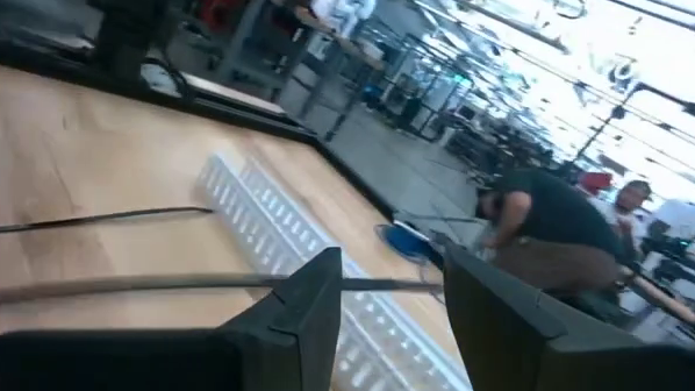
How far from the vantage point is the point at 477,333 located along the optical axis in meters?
0.083

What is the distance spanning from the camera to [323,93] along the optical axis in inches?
140.47

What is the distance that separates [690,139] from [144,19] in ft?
12.305

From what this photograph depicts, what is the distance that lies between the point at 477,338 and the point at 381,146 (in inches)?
157.23

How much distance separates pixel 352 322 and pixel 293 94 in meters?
3.557

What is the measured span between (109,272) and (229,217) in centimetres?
12.4

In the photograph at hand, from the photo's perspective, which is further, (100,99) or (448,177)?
(448,177)

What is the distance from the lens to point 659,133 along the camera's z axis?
2.943 metres

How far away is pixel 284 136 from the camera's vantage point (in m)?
0.704

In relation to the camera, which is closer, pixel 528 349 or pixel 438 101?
pixel 528 349

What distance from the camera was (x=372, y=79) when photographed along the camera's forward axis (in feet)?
13.115

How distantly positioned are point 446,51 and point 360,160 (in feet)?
4.628

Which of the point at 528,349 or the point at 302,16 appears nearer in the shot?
the point at 528,349

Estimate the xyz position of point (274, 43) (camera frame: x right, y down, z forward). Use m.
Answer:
(-0.623, -1.306, 3.252)

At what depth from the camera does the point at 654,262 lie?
2.440 m

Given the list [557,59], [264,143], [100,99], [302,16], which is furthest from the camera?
[557,59]

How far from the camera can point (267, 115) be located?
2.354 ft

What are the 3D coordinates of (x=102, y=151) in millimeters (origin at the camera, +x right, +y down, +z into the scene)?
(-233, -42, 363)

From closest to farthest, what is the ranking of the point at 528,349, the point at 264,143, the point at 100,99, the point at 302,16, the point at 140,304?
1. the point at 528,349
2. the point at 140,304
3. the point at 100,99
4. the point at 264,143
5. the point at 302,16

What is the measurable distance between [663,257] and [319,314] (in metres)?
3.149

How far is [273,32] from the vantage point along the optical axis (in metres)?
3.202

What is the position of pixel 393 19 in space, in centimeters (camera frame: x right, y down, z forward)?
(48.7, -185.8, 395.1)

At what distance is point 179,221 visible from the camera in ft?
1.118
